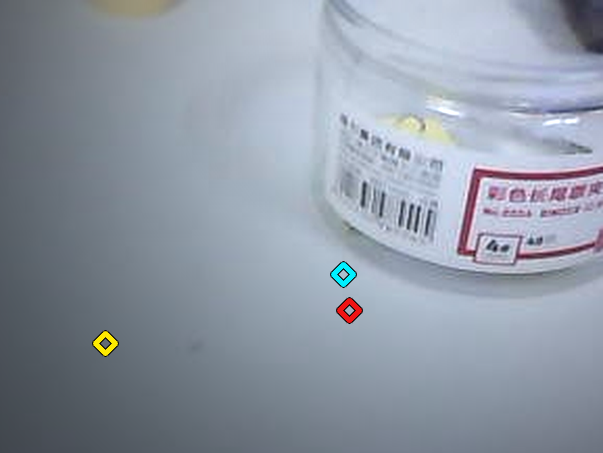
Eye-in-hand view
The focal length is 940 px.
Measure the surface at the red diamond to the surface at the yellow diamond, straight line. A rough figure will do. 6 centimeters
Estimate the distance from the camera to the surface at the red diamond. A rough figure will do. 25 centimeters
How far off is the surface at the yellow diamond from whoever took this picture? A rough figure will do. 24 centimeters
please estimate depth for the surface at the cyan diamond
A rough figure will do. 26 centimeters
